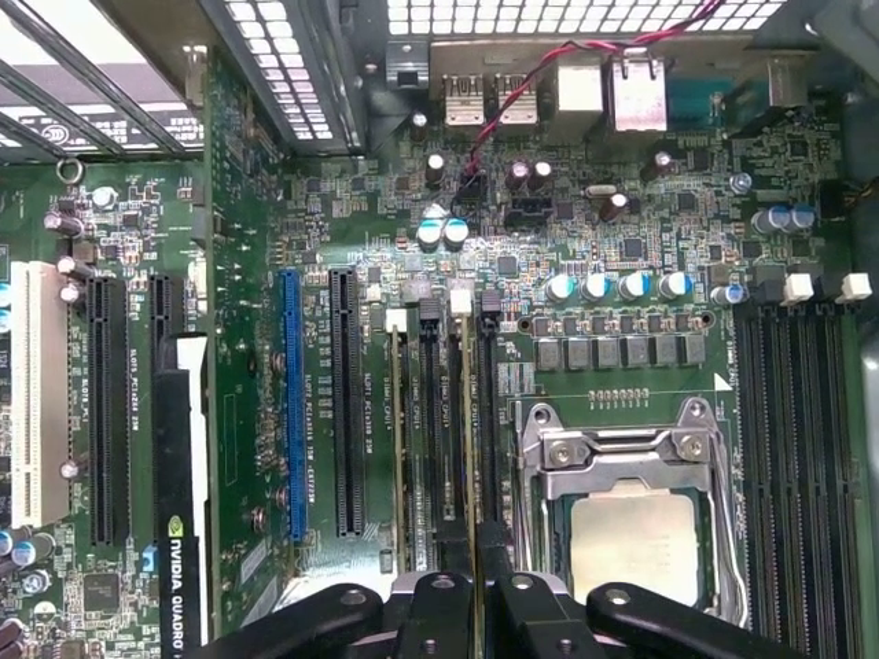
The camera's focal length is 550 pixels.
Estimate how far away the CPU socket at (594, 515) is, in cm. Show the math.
Actual span ≈ 7.6 cm
Endpoints: (516, 518), (731, 510)
Span in the image = √((731 − 516)² + (518 − 510)²) = 215 px
Depth = focal length × actual span / span in the image = 550 × 7.6 / 215 = 19.4 cm
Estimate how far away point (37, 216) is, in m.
0.191
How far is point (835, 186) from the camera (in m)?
0.200
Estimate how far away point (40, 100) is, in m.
0.151
